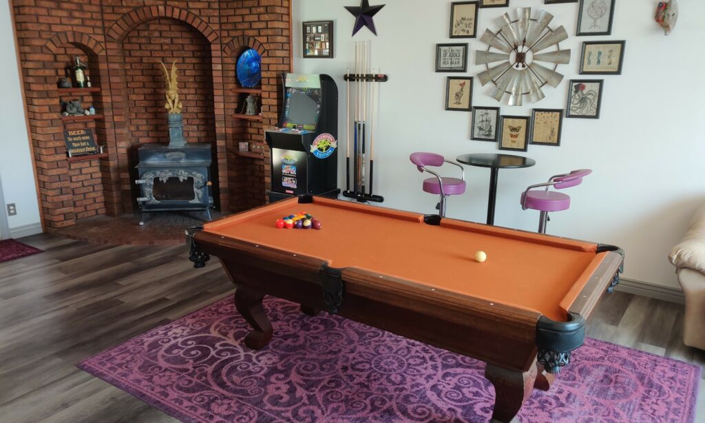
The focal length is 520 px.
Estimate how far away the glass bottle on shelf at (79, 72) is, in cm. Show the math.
Opposite edges: (77, 55), (81, 88)
Physical size ≈ 34.0 cm
Apparent size = sqrt((81 - 77)^2 + (88 - 55)^2) = 33 px
Distance = focal length * physical size / apparent size = 520 * 34.0 / 33 = 535.8 cm
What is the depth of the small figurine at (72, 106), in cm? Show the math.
Opposite edges: (61, 109), (85, 109)
Physical size ≈ 25.4 cm
Apparent size = 85 - 61 = 24 px
Distance = focal length * physical size / apparent size = 520 * 25.4 / 24 = 550.3 cm
